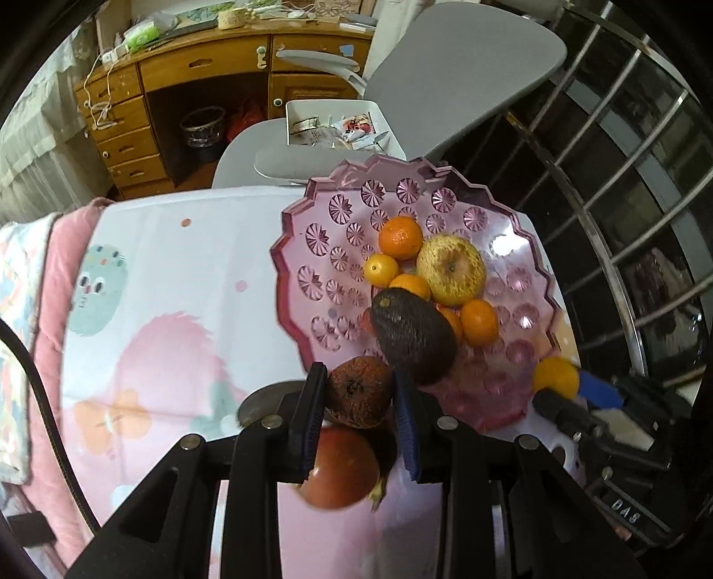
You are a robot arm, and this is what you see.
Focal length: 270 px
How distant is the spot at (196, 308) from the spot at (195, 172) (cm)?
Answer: They're about 128.3 cm apart.
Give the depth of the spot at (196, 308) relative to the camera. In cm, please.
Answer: It's roughly 23.2 cm from the lens.
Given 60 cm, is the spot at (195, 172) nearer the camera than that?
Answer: no
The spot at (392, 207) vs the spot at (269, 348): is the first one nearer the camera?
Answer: no
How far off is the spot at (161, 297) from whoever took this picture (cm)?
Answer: Approximately 22.7 cm.
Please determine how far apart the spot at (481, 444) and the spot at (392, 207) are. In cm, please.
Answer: Around 25.8 cm.
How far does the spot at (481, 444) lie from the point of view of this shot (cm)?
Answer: 6.7 cm.
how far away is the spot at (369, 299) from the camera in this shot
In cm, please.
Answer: Roughly 26.6 cm.
